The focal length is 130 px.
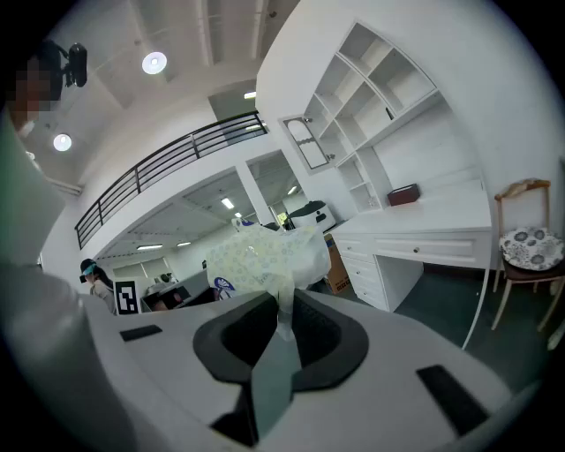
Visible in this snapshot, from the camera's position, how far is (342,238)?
99.7 cm

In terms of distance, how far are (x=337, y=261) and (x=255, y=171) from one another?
2843mm

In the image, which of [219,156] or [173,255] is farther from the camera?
[173,255]

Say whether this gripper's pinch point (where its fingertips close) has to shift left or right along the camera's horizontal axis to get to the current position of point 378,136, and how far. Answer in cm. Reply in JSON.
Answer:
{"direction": "right", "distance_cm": 65.8}

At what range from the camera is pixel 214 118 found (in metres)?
2.32

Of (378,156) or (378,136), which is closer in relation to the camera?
(378,136)

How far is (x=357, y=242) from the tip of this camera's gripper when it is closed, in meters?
0.89

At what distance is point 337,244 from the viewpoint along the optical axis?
3.577 ft

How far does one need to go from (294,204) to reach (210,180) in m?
3.70

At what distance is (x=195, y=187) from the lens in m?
2.29

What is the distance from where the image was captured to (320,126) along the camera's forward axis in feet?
3.79

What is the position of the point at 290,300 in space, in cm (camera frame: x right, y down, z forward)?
(0.5, 6.3, 10.3)

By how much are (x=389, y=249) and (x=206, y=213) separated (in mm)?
4617

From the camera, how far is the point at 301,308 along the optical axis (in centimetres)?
9.4

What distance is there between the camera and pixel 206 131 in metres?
2.34

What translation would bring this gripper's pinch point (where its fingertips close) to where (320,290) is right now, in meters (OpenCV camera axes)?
(0.489, 0.796, 1.509)

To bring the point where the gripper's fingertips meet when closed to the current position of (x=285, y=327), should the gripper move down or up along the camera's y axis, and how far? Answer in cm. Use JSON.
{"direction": "down", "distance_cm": 3.9}

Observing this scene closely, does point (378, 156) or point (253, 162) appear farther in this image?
point (253, 162)

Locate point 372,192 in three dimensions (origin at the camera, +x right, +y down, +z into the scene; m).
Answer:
(0.881, -0.325, 1.177)

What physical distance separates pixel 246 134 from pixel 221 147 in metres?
0.64

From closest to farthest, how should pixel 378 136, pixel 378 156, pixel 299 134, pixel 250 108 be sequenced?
pixel 378 136 < pixel 378 156 < pixel 299 134 < pixel 250 108

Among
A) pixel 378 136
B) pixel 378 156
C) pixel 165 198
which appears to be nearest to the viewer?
pixel 378 136

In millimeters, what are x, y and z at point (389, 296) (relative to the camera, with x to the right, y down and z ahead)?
(764, 514, 748)

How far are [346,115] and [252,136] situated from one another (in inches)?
92.78

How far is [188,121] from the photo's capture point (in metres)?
2.18

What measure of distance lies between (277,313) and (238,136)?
3.28 metres

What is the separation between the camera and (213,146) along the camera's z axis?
2395 millimetres
